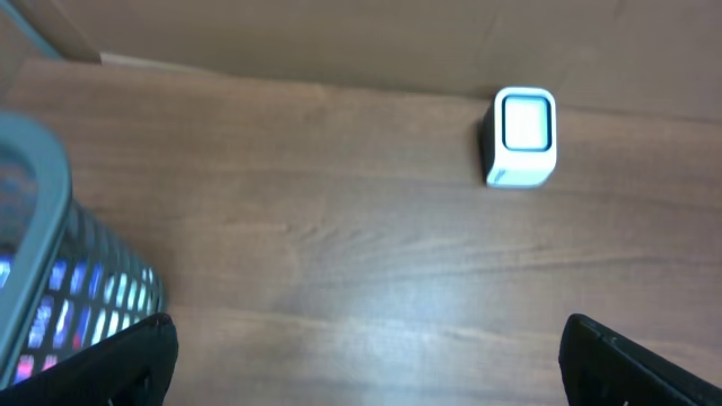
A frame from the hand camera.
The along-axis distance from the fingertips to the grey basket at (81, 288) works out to 14.1 centimeters.
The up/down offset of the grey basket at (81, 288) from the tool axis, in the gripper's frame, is 10.2 centimeters down.
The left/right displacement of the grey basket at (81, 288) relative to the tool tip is 20.7 centimeters left.
